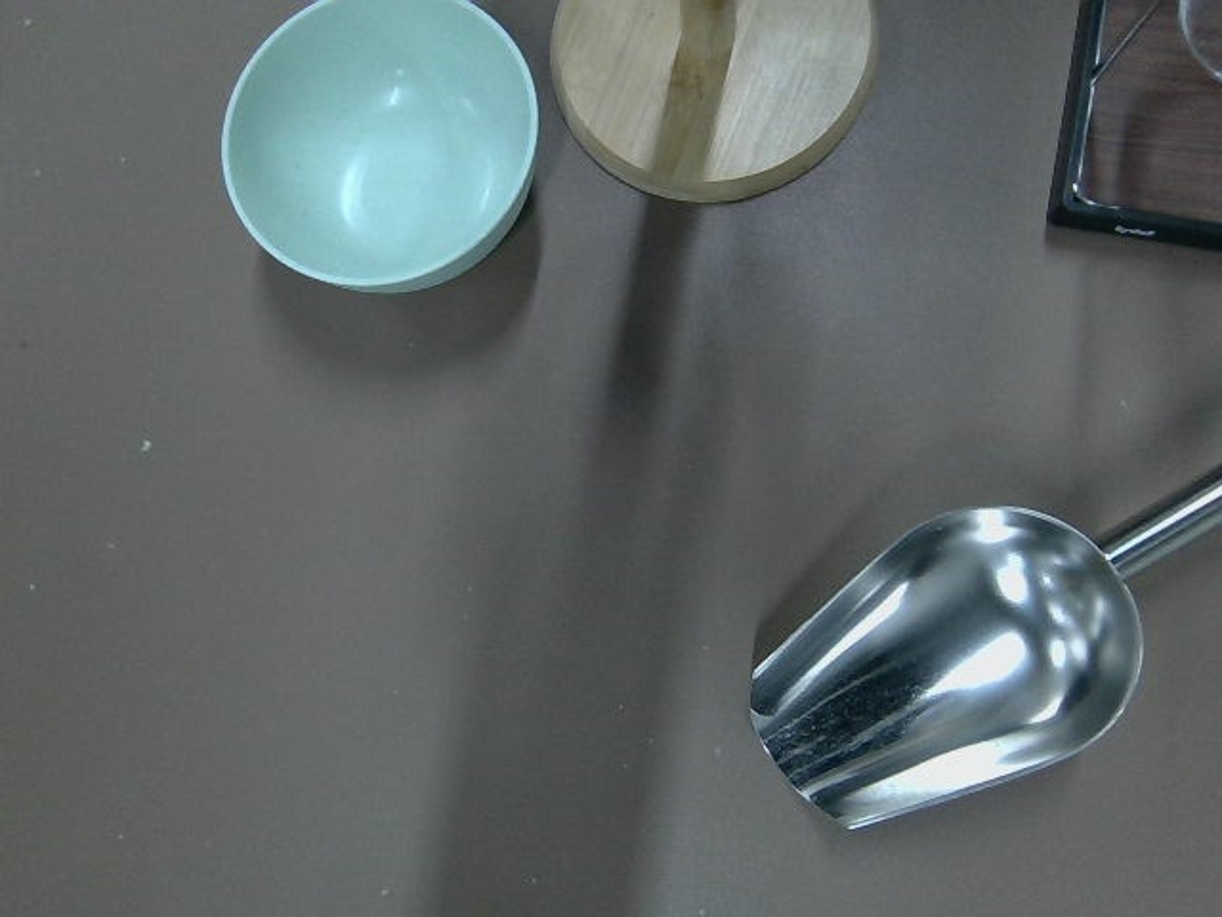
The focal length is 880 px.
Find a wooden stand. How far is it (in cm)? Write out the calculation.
Location: (701, 100)
Edges: (558, 101), (863, 101)
Size in pixels = 863 − 558 = 305 px
True size ≈ 13.8 cm
Distance = focal length × true size ÷ size in pixels = 880 × 13.8 ÷ 305 = 39.8 cm
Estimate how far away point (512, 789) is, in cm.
37.5
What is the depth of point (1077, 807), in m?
0.35
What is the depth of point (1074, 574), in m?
0.33
